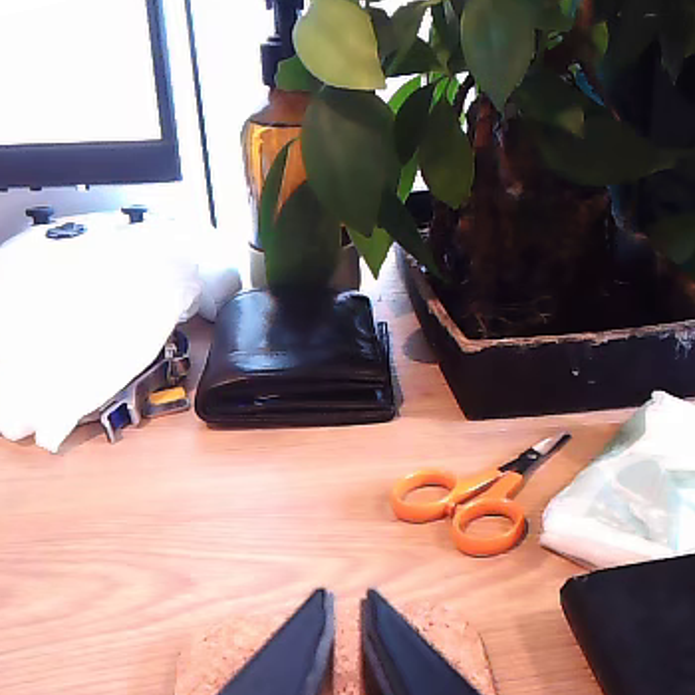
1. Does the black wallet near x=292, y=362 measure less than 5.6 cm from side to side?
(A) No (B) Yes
A
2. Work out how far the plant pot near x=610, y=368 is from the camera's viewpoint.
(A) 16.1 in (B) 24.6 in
A
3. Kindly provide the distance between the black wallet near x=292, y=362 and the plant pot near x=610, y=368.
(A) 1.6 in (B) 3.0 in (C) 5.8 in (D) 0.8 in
C
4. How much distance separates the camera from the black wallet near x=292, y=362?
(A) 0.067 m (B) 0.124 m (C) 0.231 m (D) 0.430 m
D
